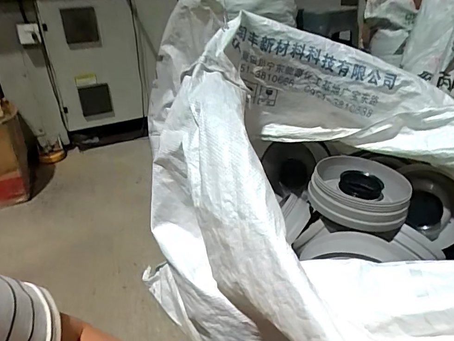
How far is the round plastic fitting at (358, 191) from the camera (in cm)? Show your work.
Edge pixels: (308, 193), (412, 193)
Real size ~ 17.3 cm
Apparent size = 412 - 308 = 104 px
Focal length ~ 370 px
Distance from the camera = focal length * real size / apparent size = 370 * 17.3 / 104 = 61.5 cm
